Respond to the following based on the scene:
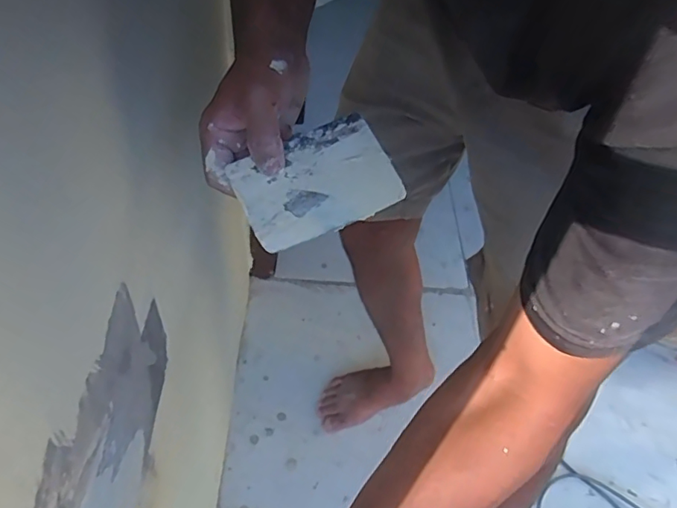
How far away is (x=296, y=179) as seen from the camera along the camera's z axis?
40.3 centimetres

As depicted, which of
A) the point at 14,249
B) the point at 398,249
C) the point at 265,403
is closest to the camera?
the point at 14,249

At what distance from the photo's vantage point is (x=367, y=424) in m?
0.992

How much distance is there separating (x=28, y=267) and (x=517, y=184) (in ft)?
1.445

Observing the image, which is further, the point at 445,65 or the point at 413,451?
the point at 445,65

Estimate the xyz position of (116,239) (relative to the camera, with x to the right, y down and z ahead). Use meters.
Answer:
(-0.162, -0.011, 0.373)

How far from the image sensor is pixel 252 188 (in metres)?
0.398

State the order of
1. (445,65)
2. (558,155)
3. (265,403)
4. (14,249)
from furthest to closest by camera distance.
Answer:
1. (265,403)
2. (445,65)
3. (558,155)
4. (14,249)

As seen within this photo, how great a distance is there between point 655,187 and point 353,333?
0.923 metres

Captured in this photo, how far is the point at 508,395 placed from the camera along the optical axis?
363mm

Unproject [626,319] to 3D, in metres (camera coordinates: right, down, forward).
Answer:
(0.144, 0.033, 0.275)

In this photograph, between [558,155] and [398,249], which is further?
[398,249]

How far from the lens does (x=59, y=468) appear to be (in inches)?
11.51

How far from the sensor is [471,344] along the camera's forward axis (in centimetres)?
115.7

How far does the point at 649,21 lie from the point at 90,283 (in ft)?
1.034

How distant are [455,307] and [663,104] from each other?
3.469 ft

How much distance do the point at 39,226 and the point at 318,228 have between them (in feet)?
0.630

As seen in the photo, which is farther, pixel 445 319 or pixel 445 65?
pixel 445 319

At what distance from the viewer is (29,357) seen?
254mm

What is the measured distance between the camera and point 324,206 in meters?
0.398

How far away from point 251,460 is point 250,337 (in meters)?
0.257

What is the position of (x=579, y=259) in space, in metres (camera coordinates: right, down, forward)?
(0.120, 0.003, 0.274)

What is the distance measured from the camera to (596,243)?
0.261 m
